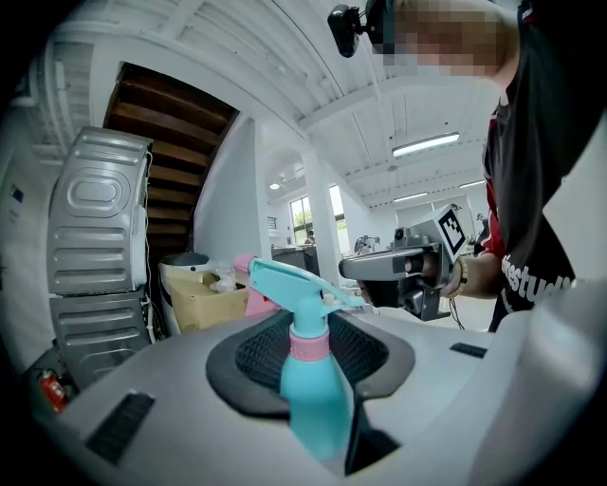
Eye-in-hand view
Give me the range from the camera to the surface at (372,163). 2783 mm.
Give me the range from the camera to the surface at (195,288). 626 mm.
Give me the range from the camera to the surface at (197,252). 1926 mm.
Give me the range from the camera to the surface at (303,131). 1571 mm.
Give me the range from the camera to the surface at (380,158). 2612 mm.
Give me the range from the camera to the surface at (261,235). 1081 mm.
